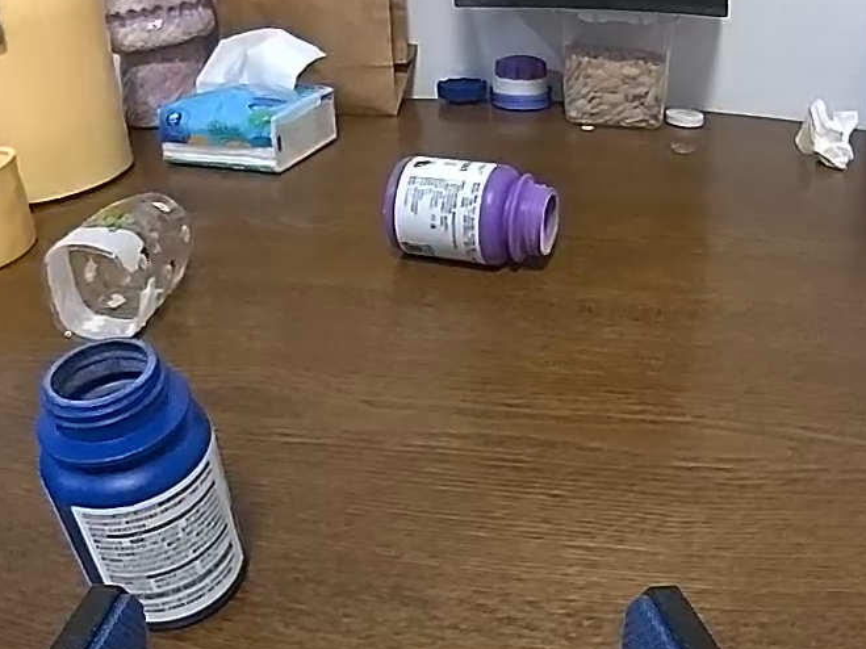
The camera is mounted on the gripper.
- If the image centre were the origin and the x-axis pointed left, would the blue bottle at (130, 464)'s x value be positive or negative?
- positive
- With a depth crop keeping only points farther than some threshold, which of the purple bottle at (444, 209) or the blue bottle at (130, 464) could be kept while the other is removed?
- the purple bottle
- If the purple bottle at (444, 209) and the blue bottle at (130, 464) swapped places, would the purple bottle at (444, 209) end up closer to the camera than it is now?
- yes
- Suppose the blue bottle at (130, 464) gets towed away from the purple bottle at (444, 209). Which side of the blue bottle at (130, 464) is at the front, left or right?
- left
